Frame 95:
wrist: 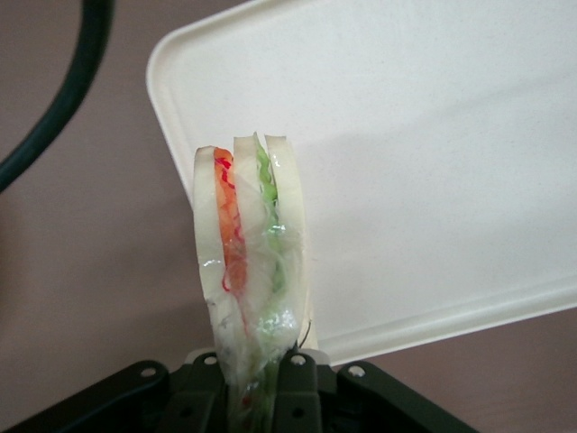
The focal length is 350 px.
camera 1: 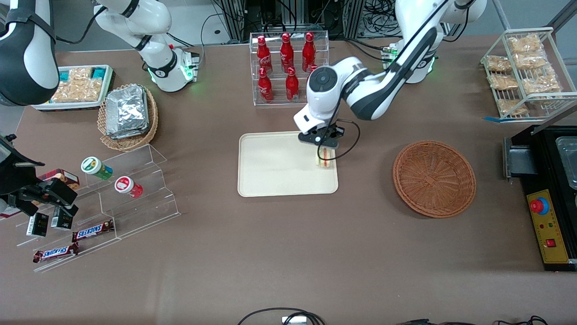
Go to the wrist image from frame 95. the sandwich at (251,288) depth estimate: 13.3 cm
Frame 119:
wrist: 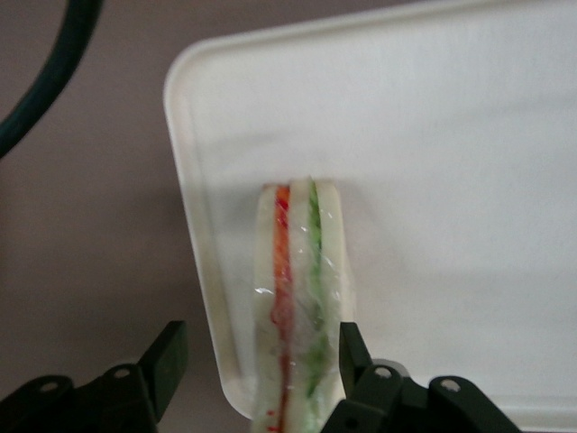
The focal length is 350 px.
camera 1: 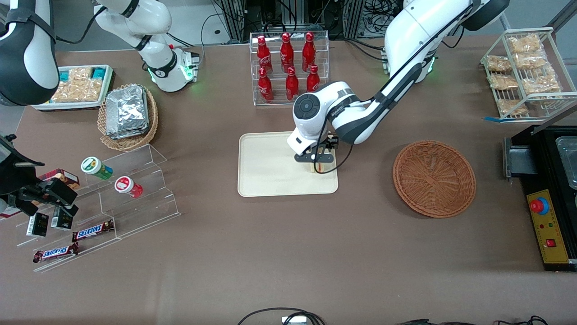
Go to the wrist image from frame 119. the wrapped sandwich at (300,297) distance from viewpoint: 16.6 cm
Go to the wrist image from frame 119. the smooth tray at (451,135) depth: 20.0 cm
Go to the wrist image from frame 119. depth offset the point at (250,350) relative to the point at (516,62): 7.3 cm
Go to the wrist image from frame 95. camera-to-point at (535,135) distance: 23.8 cm
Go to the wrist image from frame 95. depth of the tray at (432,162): 24.6 cm
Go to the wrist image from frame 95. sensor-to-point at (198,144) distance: 25.3 cm
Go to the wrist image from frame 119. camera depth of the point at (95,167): 24.2 cm
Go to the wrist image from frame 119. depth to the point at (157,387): 11.9 cm
